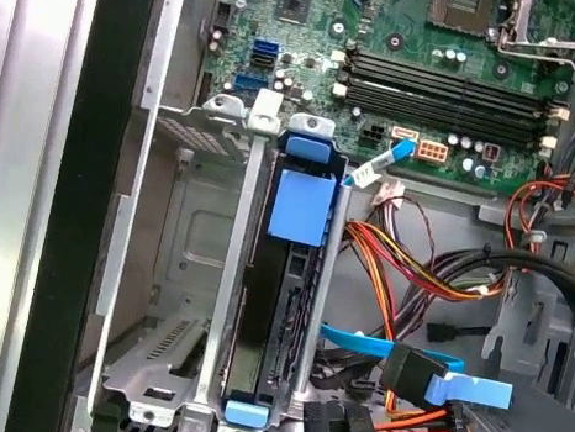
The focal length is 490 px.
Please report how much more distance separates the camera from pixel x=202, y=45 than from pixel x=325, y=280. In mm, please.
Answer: About 125 millimetres.
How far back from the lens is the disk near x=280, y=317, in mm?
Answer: About 193 millimetres.
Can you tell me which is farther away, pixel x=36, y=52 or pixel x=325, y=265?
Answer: Pixel x=36, y=52.
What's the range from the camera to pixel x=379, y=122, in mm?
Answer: About 327 millimetres.
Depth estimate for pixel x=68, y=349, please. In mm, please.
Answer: About 172 millimetres.
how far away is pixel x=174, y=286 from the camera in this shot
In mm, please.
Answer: About 342 millimetres.
